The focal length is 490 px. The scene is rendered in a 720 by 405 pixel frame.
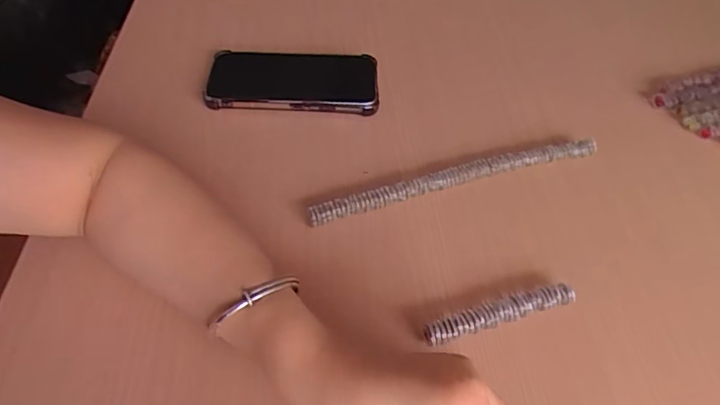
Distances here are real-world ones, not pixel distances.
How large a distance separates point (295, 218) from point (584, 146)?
264 mm

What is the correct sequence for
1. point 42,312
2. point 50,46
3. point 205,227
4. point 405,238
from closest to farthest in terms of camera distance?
point 205,227, point 42,312, point 405,238, point 50,46

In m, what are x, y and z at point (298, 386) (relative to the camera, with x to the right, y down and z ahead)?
(-0.030, 0.089, 0.237)

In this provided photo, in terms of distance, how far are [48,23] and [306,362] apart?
0.94m

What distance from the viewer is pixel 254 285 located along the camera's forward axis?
10.45 inches

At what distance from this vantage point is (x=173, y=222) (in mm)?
291

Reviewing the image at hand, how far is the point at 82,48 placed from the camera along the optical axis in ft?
2.99

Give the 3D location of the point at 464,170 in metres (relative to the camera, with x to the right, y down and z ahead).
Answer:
(0.087, -0.026, 0.406)

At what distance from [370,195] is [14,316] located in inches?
9.99

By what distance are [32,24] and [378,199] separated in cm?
86.0

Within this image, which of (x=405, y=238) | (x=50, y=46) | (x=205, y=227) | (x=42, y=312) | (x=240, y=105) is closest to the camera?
(x=205, y=227)

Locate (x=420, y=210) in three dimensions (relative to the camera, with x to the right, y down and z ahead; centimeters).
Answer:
(4.9, 0.6, 39.3)

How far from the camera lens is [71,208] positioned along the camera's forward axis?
0.29 metres

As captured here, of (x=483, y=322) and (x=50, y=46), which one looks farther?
(x=50, y=46)

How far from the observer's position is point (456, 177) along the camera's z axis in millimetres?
405

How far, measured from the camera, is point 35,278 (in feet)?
1.06

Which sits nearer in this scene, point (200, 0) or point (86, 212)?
point (86, 212)

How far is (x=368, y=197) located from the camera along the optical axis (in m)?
0.38

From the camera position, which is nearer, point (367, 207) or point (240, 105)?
point (367, 207)

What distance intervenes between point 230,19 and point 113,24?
0.38 meters

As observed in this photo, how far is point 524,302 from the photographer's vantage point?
1.091 feet

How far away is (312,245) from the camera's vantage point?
1.203ft

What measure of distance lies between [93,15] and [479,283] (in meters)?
0.99
